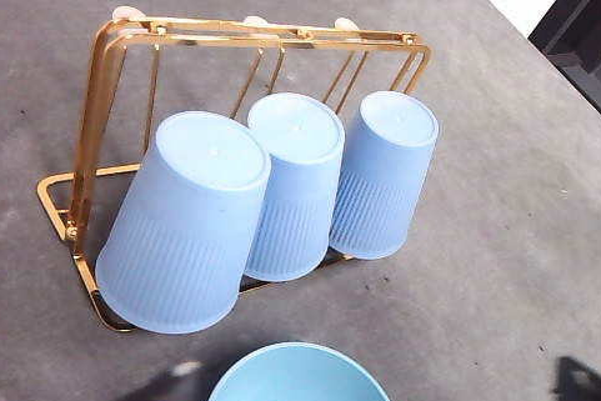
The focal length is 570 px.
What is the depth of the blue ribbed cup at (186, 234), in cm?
31.9
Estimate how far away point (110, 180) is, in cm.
42.6
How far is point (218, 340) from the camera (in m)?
0.39
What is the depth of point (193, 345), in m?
0.38
